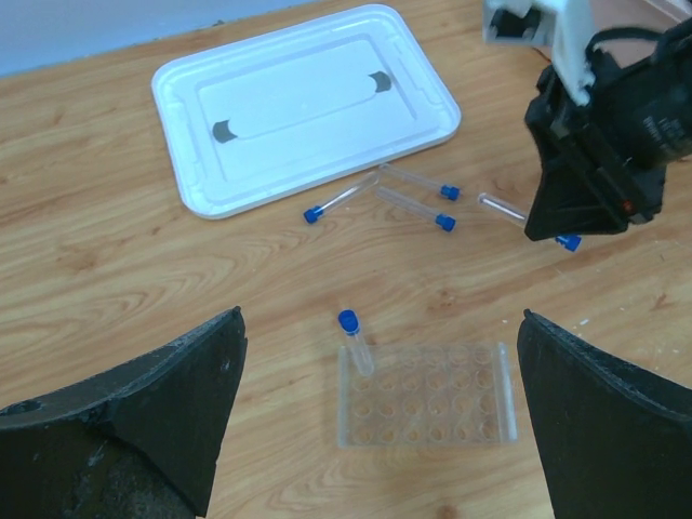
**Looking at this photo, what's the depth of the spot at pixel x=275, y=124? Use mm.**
510 millimetres

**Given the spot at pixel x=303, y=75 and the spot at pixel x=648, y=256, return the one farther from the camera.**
the spot at pixel x=303, y=75

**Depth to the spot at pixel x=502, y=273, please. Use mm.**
420 millimetres

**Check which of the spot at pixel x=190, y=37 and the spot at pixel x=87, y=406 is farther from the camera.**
the spot at pixel x=190, y=37

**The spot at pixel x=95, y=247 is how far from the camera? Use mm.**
467 millimetres

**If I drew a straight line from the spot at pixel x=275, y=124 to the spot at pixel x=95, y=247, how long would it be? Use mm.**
215 millimetres

